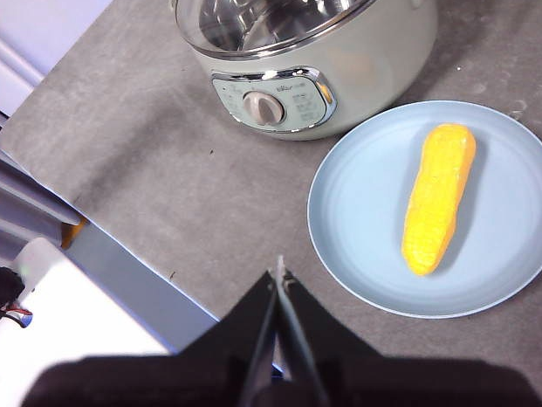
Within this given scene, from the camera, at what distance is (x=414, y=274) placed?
0.317m

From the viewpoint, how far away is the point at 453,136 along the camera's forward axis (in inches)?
12.69

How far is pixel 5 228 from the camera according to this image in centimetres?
142.7

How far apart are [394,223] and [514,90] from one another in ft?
0.563

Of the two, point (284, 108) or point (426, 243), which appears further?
point (284, 108)

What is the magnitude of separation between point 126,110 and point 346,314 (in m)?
0.454

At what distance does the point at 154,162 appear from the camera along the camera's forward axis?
520mm

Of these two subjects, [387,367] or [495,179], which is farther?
[495,179]

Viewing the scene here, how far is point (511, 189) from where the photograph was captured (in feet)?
1.045

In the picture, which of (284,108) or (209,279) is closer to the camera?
(284,108)

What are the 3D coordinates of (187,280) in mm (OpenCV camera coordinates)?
(-87, 80, 411)

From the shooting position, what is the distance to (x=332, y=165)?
38.4cm

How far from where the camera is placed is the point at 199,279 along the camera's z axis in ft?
1.333

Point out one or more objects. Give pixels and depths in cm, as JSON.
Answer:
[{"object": "yellow-orange corn", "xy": [439, 198], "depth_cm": 30.5}, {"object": "sage-green steamer", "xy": [376, 73], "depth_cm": 34.7}, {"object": "light-blue plate", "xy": [359, 214], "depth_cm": 36.3}]

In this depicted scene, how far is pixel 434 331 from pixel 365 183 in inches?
5.65

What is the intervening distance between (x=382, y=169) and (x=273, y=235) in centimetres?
12.5

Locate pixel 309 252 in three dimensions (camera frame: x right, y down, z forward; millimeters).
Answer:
(36, 47, 371)

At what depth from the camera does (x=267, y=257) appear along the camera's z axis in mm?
386
